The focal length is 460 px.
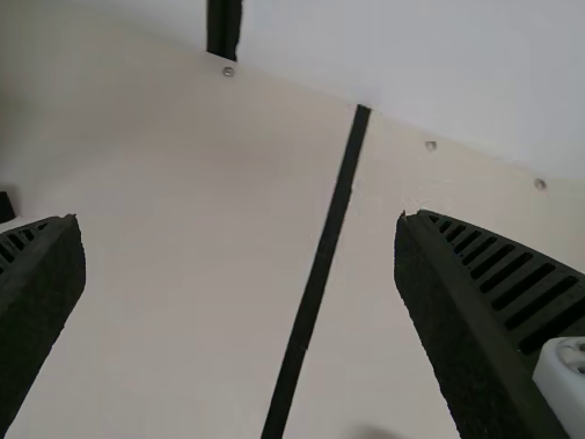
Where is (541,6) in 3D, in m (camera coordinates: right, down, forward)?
(0.208, -0.178, 0.377)

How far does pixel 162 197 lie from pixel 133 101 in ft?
0.403

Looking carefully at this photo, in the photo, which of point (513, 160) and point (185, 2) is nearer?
point (185, 2)

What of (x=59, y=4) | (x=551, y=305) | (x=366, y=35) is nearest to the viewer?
(x=551, y=305)

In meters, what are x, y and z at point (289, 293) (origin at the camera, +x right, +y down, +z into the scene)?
(-0.004, 0.072, 0.449)

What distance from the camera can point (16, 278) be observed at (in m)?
0.085

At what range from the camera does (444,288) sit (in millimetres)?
88

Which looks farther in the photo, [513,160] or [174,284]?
[513,160]

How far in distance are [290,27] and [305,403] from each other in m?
0.372

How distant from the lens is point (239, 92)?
525mm

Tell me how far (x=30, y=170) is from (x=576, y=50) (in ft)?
1.734

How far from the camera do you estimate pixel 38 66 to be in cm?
48.9

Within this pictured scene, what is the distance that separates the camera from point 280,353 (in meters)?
0.427

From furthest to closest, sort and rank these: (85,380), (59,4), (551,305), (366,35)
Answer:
(59,4) > (366,35) > (85,380) > (551,305)

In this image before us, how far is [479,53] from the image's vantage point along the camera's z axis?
0.438 metres

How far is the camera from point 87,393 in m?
0.384

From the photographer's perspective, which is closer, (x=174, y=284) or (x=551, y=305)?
(x=551, y=305)

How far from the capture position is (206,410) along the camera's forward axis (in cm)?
39.8

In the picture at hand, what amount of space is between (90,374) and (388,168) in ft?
1.207

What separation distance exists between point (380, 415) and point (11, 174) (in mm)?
425

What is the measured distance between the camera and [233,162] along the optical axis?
19.27 inches

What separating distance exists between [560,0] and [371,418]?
15.39 inches

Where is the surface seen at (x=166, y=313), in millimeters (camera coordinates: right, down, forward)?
(-117, 86, 420)
